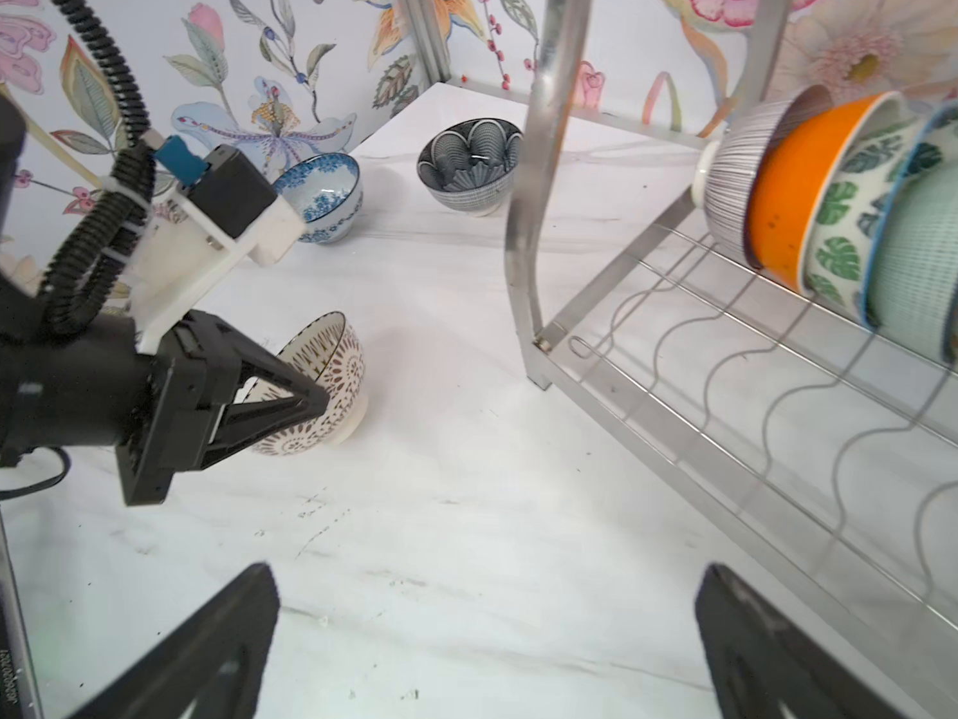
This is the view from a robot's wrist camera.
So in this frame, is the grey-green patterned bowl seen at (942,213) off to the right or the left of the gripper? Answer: right
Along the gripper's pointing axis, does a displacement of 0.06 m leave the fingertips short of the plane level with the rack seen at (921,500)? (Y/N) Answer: Y
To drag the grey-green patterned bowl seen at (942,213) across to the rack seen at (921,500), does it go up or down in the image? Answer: down
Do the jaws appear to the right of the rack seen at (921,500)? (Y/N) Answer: N
